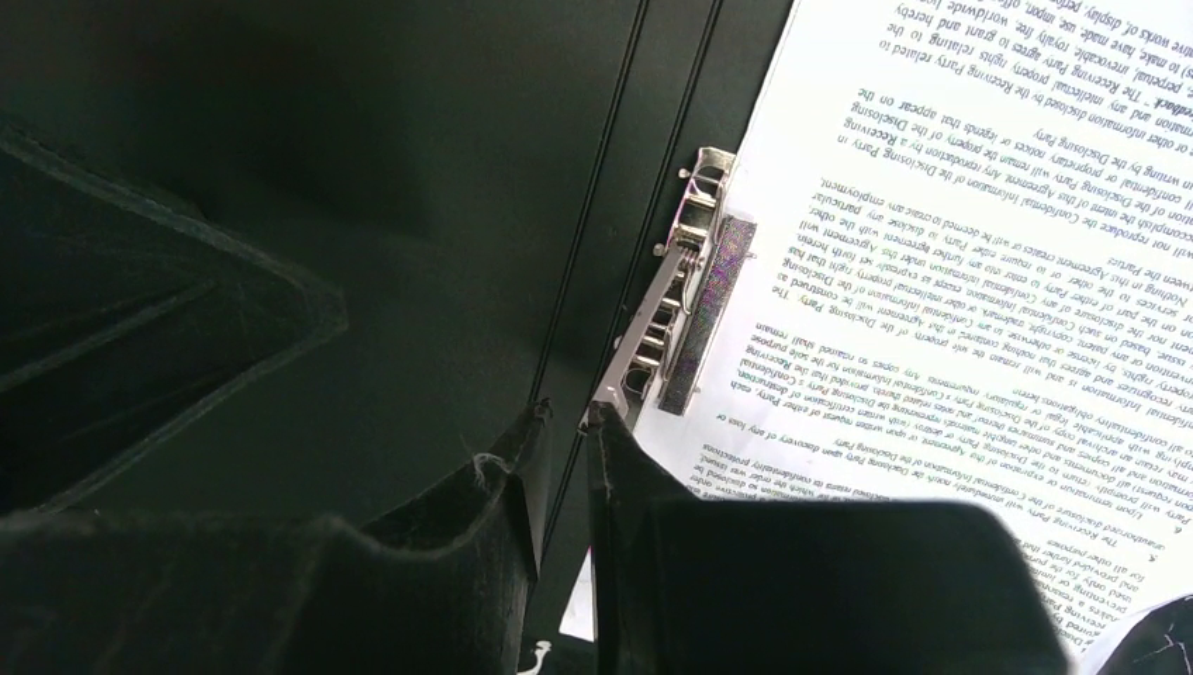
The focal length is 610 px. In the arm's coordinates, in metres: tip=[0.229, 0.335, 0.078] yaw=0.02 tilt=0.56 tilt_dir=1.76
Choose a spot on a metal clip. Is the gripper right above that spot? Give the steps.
Metal clip: pixel (639, 366)
Going straight down, the gripper lands at: (590, 340)
Offset right in the picture: about 0.017 m
Offset up in the picture: about -0.009 m
Picture right, in the arm's axes = (cos(yaw), sin(yaw)) = (cos(0.02), sin(0.02)) = (1.000, 0.020)
Picture up, in the arm's axes = (-sin(yaw), cos(yaw)) = (-0.020, 1.000)
Move = offset right * picture right + offset up * picture up = 0.017 * (1.000, 0.020) + (-0.009) * (-0.020, 1.000) = (0.017, -0.009) m
New position = tip + move = (0.229, 0.335) + (0.017, -0.009) = (0.246, 0.326) m
Length of the move = sqrt(0.017^2 + (-0.009)^2) = 0.019 m
Lined up (within 0.02 m)? 0.019 < 0.02, so yes
